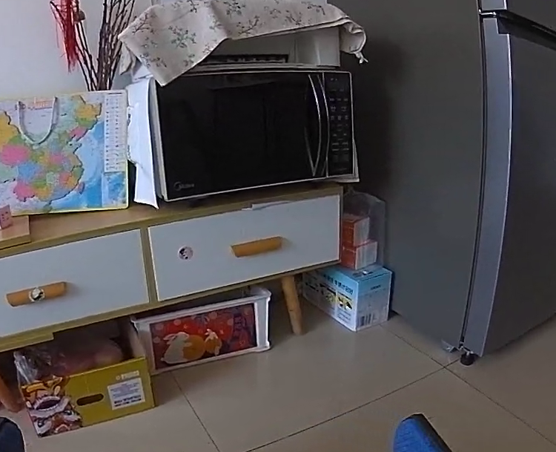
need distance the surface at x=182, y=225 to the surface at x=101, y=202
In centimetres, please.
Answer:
21.2 centimetres.
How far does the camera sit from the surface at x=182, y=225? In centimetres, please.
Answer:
94.9 centimetres.
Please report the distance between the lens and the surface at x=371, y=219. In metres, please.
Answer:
1.254 metres.
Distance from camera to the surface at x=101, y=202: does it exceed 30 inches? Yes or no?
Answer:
Yes.
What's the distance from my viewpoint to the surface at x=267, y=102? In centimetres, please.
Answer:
93.8 centimetres.
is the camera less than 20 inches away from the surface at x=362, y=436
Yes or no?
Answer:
No.
